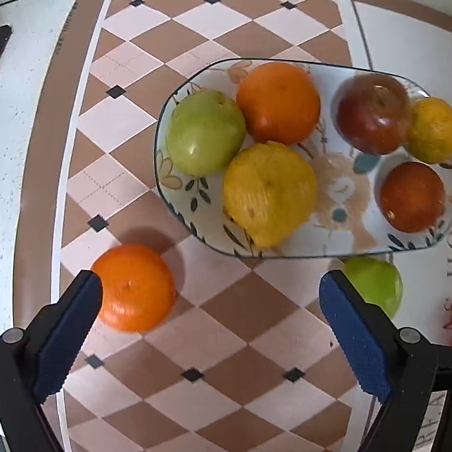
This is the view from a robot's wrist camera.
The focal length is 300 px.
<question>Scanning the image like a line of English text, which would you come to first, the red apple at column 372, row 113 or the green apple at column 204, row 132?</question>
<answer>The green apple.</answer>
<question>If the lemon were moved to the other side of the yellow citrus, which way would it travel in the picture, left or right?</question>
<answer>Right.</answer>
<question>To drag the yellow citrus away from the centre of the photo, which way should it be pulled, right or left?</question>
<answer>Right.</answer>
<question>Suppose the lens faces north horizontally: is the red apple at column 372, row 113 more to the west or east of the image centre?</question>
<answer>East.</answer>
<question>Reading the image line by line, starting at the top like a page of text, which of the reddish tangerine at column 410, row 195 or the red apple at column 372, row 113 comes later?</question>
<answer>The reddish tangerine.</answer>
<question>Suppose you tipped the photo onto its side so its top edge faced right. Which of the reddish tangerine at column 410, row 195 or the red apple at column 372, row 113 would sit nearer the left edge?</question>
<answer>The reddish tangerine.</answer>
